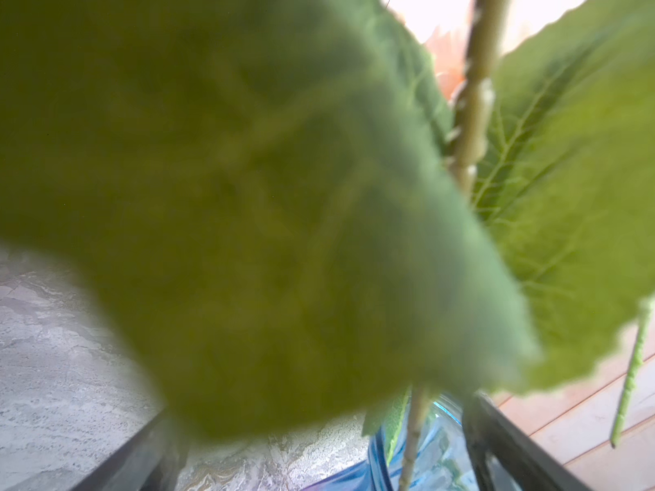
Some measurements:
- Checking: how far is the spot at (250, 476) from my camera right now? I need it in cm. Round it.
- It's roughly 28 cm from the lens.
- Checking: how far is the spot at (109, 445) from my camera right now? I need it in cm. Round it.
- It's roughly 25 cm from the lens.
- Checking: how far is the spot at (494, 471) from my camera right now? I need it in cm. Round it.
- It's roughly 8 cm from the lens.
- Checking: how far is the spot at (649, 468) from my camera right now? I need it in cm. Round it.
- It's roughly 50 cm from the lens.
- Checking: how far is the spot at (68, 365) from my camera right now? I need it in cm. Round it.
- It's roughly 28 cm from the lens.
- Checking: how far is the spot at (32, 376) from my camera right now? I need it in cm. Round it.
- It's roughly 26 cm from the lens.
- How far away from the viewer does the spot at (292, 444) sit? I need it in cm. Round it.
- Its depth is about 33 cm.
